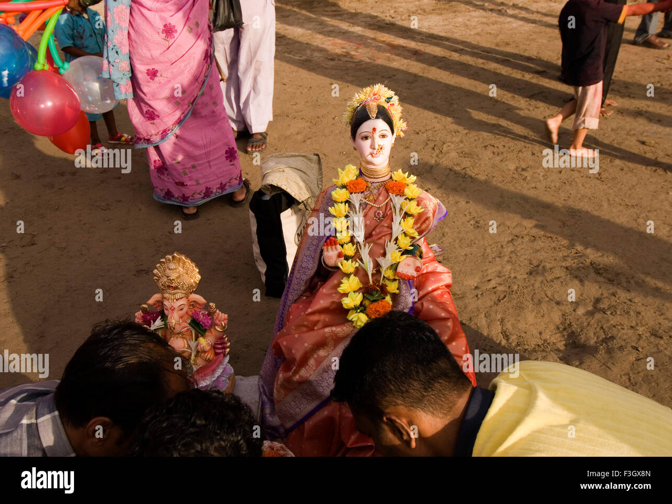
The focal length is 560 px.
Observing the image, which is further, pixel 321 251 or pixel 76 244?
pixel 76 244

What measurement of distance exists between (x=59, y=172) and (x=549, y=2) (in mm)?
9179

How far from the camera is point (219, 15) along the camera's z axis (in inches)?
210

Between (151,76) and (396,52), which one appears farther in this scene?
(396,52)

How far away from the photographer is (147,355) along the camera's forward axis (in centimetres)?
217

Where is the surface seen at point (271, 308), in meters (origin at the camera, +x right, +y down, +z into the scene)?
(-0.53, 0.46, 4.53)

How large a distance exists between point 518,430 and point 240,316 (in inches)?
115

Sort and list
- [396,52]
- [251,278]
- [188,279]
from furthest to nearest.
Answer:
[396,52] > [251,278] > [188,279]

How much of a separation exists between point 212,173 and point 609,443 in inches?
173

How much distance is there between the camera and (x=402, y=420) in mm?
2010

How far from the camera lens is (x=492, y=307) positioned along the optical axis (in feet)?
14.4

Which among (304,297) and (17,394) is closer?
(17,394)

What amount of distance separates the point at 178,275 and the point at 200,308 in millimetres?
283

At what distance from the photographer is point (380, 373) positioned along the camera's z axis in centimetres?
204

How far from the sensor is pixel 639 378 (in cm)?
372

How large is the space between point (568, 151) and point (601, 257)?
199cm

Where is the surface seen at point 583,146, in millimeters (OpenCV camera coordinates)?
(2856, -1217, 6465)

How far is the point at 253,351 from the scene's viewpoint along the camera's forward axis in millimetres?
4129

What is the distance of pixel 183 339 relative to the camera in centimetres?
331

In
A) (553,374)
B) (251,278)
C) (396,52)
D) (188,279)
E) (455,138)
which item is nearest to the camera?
(553,374)

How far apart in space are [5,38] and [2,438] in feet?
10.2

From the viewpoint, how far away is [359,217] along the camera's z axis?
3.42 metres

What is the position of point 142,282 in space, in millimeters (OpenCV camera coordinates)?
(-1663, 260, 4805)
